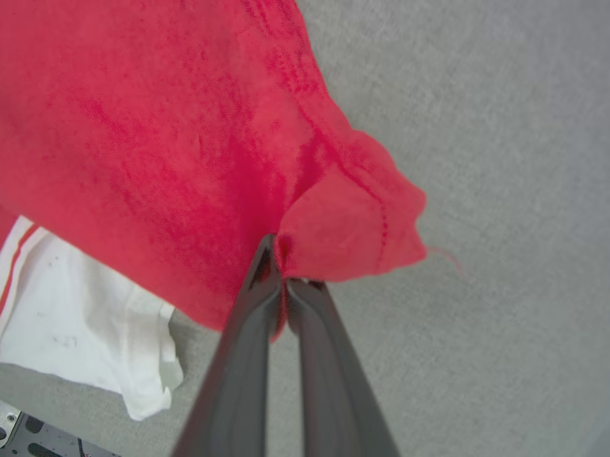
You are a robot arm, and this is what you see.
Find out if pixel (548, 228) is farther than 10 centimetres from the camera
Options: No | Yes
Yes

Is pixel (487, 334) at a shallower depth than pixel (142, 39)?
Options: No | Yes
No

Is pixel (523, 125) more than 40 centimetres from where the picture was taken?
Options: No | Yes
No

